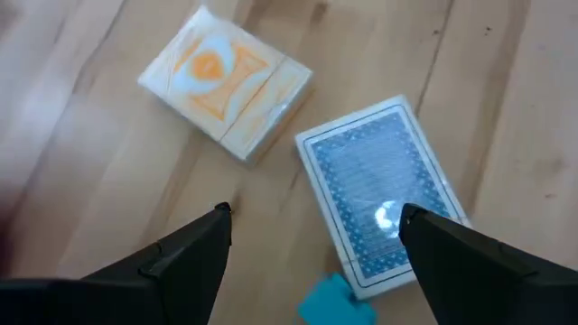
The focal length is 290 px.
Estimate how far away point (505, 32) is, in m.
0.184
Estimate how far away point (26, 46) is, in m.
0.222
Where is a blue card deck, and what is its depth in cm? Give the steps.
Location: (379, 190)
Edges: (325, 220), (443, 172)
Size in the image = √((443 − 325)² + (220 − 172)²) = 127 px
Real size ≈ 6.5 cm
Distance = focal length × real size / size in the image = 290 × 6.5 / 127 = 14.8 cm
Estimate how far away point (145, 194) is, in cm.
18.3
